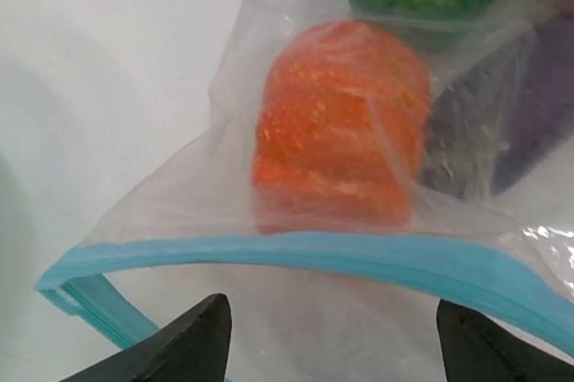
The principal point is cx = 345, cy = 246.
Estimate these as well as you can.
Where does the purple eggplant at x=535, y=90 lie, in centimeters, relative to the point between the gripper's closed fingertips? Use camera axes x right, y down, z forward. -> (7.8, -8.1, 5.9)
